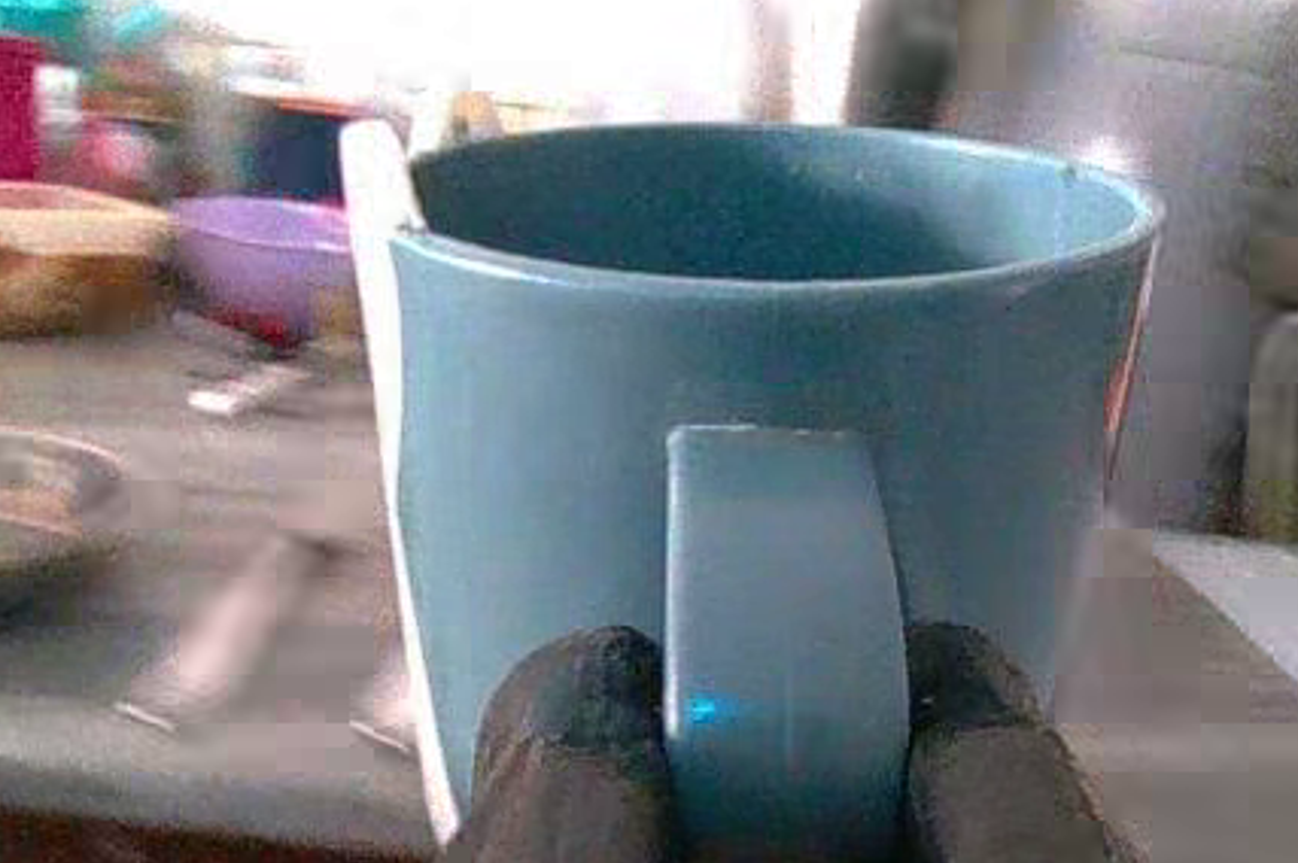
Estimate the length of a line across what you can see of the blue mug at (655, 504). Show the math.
Physical size ≈ 6.9 cm
Endpoints: (393, 504), (1098, 504)
Size in the image = 1098 − 393 = 705 px
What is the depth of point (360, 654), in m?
0.366
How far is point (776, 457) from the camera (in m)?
0.088
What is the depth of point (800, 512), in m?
0.083
